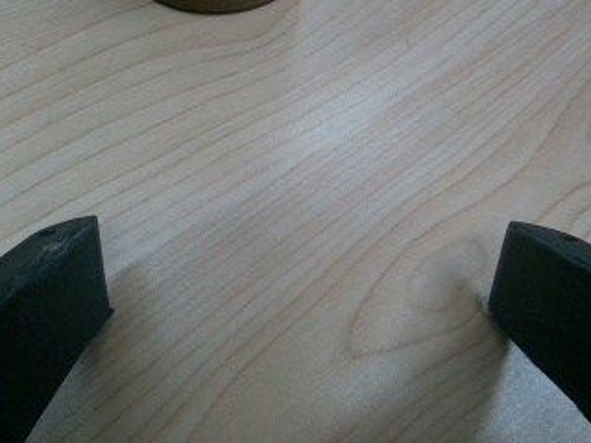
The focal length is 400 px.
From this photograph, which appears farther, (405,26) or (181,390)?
(405,26)

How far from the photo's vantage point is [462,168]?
11.5cm

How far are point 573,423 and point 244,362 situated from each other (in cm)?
7.0

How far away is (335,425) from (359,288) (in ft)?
0.100

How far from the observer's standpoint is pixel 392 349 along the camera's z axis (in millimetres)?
92

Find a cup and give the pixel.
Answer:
(211, 4)

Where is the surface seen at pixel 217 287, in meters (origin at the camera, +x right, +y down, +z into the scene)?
(-0.019, 0.016, 0.095)

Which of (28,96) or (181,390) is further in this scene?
(28,96)

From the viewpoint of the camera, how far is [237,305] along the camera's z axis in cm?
9.3

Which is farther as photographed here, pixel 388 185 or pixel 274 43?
pixel 274 43

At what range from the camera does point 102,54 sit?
12.4 cm

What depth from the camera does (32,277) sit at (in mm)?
58

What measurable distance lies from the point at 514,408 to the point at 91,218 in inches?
3.84

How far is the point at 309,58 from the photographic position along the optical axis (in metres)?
0.130

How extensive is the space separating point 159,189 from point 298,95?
5.1cm

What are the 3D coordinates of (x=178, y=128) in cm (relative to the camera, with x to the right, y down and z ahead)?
(-3.4, -2.7, 11.4)

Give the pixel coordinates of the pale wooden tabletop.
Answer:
(285, 157)

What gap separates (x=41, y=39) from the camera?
12.5 centimetres

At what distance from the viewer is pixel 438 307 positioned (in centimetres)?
9.8
